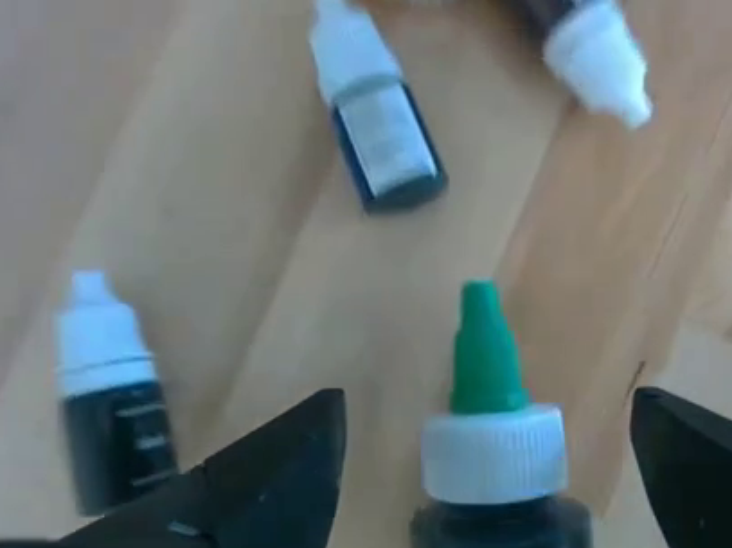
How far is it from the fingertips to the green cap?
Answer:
Looks like 11 millimeters.
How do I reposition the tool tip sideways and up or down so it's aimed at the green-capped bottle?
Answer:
Needs 2 millimeters left and 10 millimeters down to point at the green-capped bottle.
